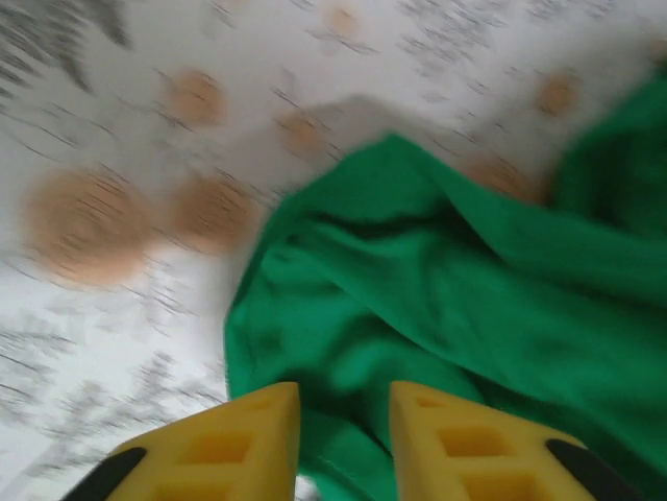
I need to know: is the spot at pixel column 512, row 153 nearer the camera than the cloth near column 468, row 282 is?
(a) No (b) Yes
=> (a) No
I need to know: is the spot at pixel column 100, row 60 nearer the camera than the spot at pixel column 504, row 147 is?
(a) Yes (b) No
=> (a) Yes
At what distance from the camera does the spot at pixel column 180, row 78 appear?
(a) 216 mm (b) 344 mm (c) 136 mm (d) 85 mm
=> (c) 136 mm
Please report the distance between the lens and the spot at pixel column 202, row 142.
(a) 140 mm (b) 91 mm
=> (a) 140 mm
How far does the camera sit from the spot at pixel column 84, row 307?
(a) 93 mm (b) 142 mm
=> (b) 142 mm
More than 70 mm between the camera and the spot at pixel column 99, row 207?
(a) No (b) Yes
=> (b) Yes
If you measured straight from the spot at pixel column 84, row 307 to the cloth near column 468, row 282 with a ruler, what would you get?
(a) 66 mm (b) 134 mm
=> (b) 134 mm
